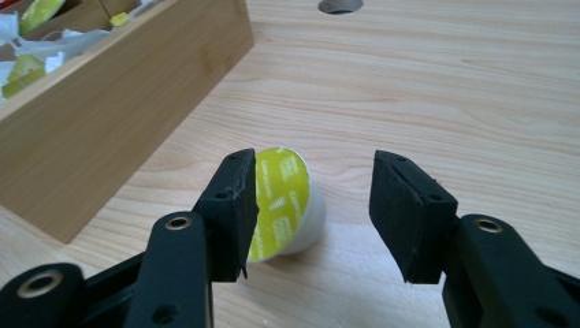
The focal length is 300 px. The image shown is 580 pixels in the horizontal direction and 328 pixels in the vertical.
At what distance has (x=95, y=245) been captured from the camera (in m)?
0.170

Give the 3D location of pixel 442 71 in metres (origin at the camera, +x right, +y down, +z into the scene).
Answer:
(0.120, -0.072, 0.232)

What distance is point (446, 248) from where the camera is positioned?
74 millimetres

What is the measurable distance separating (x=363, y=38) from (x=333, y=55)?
1.47 inches

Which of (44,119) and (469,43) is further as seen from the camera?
(469,43)

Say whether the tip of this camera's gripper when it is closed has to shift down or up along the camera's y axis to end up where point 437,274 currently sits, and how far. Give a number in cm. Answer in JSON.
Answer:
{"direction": "down", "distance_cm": 2.2}

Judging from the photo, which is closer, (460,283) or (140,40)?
(460,283)

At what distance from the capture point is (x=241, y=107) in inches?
9.21

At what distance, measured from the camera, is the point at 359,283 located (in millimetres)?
139

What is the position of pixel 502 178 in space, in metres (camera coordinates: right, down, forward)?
(0.119, 0.008, 0.165)

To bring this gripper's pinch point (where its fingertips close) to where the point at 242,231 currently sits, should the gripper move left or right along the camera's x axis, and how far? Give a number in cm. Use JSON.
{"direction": "left", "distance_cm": 2.2}

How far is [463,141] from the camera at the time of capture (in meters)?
0.185

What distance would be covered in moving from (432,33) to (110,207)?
0.970 ft

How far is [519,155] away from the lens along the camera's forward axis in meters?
0.174

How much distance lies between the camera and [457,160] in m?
0.177

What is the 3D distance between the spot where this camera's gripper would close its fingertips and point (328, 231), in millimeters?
56

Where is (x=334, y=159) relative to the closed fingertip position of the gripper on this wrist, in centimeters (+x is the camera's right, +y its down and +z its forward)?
(2.0, -0.9, 7.7)

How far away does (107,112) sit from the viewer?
174mm

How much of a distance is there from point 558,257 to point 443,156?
0.072m

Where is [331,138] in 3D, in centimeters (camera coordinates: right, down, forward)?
(2.8, -1.7, 20.1)

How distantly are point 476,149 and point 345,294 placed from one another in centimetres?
12.0

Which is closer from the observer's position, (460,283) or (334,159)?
(460,283)

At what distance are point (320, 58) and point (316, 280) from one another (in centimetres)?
19.4

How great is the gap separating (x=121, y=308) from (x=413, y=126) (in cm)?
18.9

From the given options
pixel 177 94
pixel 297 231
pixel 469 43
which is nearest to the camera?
pixel 297 231

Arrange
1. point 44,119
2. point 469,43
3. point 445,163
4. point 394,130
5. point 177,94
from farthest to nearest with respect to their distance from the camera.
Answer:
point 469,43, point 177,94, point 394,130, point 445,163, point 44,119

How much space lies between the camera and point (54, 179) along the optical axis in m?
0.156
